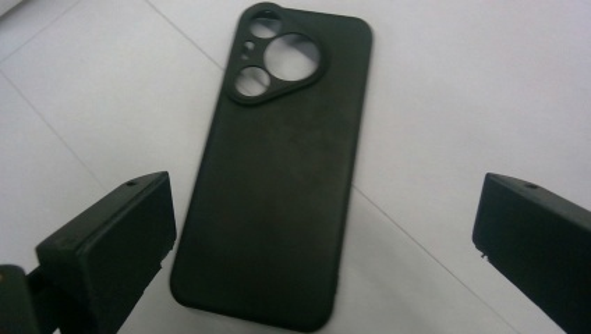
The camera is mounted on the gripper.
Q: From the camera's point of view, is the spot at pixel (x=71, y=181) more than 9 inches away?
[1] No [2] Yes
A: [1]
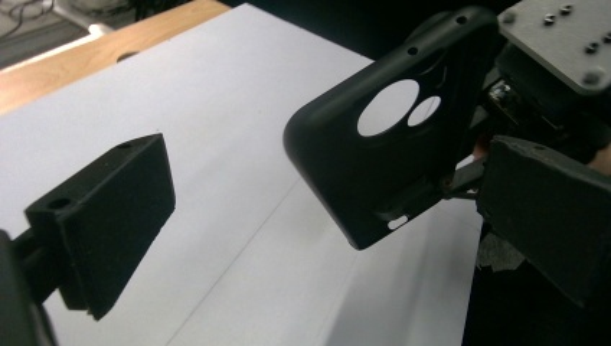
Q: From the camera's point of view, is the spot at pixel (x=237, y=203) more than 20 inches away?
[1] No [2] Yes
A: [1]
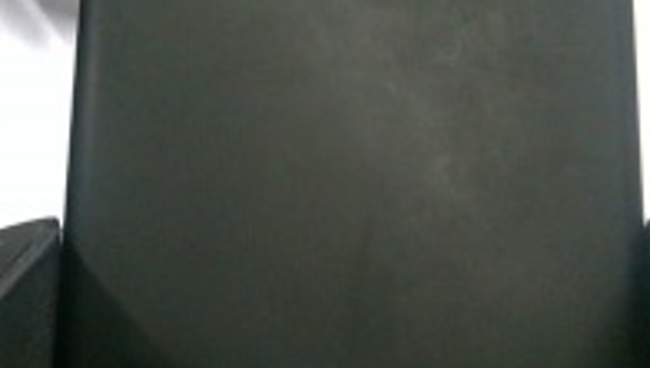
Q: From the camera's point of view, is the spot at pixel (x=485, y=84) more than 5 inches away?
[1] No [2] Yes
A: [1]
